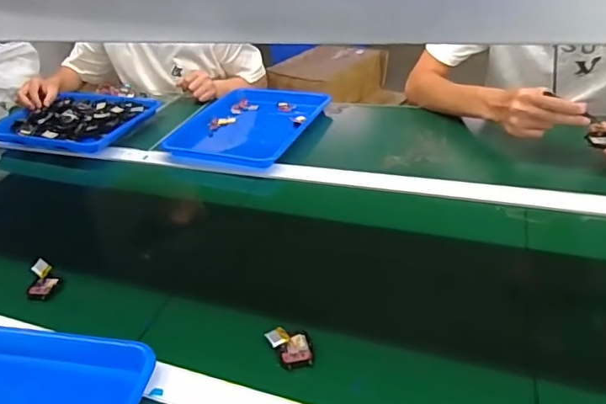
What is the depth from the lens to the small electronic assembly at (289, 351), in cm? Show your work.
Edge pixels: (269, 345), (312, 345)
Real size across the line of sight ≈ 4.6 cm
Apparent size = 312 − 269 = 43 px
Focal length ≈ 530 px
Distance = focal length × real size ÷ apparent size = 530 × 4.6 ÷ 43 = 56.7 cm
